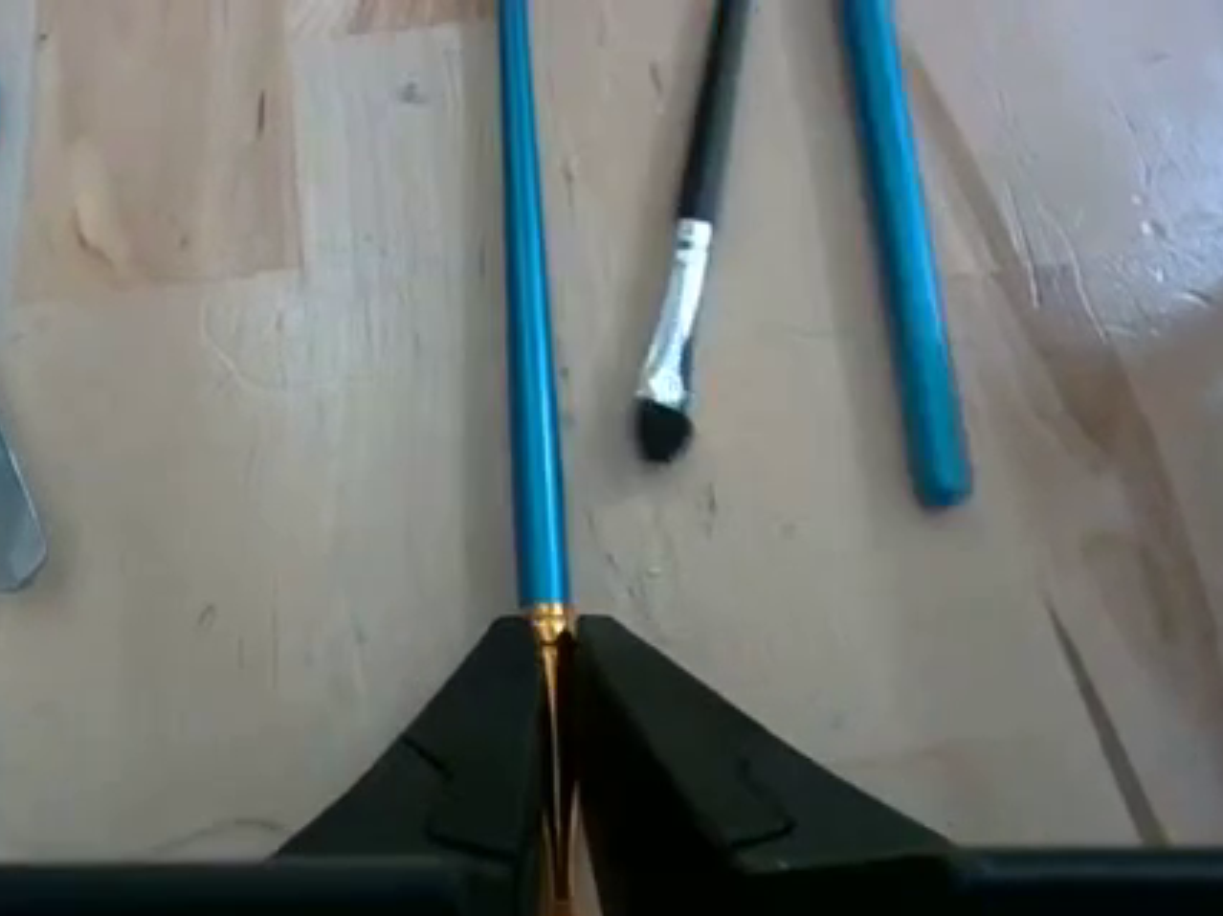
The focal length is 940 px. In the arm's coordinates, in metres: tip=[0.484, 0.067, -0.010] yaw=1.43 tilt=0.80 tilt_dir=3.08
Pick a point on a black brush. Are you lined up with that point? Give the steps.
Black brush: pixel (684, 245)
Going straight down, the gripper lands at: (570, 684)
Gap right in the picture ≈ 0.019 m
Gap up in the picture ≈ 0.064 m
Picture right, in the arm's axes = (cos(yaw), sin(yaw)) = (cos(1.43), sin(1.43)) = (0.140, 0.990)
Picture up, in the arm's axes = (-sin(yaw), cos(yaw)) = (-0.990, 0.140)
Move = gap right * picture right + gap up * picture up = 0.019 * (0.140, 0.990) + 0.064 * (-0.990, 0.140) = (-0.061, 0.028) m
Goal = tip + move = (0.484, 0.067) + (-0.061, 0.028) = (0.423, 0.095) m
Length of the move = sqrt((-0.061)^2 + 0.028^2) = 0.067 m
Lined up (within 0.02 m)? 0.067 >= 0.02, so no
